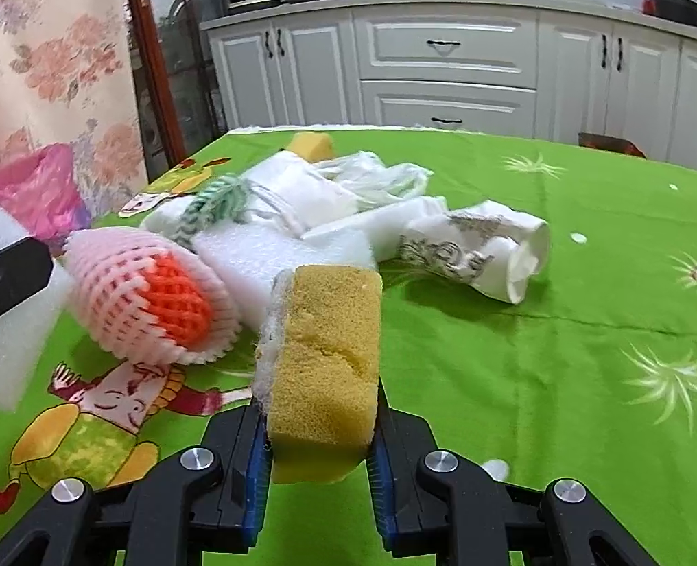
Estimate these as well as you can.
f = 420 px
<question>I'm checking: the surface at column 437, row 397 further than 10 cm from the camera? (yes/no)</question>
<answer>yes</answer>
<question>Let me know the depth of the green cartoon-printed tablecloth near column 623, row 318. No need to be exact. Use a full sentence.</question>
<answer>The depth of the green cartoon-printed tablecloth near column 623, row 318 is 21 cm.</answer>
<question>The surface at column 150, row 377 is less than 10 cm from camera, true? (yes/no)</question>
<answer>no</answer>
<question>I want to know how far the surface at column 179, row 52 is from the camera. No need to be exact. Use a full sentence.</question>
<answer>Relative to the camera, the surface at column 179, row 52 sits at a depth of 186 cm.</answer>
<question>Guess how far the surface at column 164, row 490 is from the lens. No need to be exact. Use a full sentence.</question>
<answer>Relative to the camera, the surface at column 164, row 490 sits at a depth of 6 cm.</answer>
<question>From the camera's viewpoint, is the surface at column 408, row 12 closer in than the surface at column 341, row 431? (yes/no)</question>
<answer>no</answer>
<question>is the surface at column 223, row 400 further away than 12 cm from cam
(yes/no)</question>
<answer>yes</answer>
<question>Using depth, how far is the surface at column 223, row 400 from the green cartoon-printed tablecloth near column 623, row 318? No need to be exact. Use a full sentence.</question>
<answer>The straight-line distance between the surface at column 223, row 400 and the green cartoon-printed tablecloth near column 623, row 318 is 23 cm.</answer>
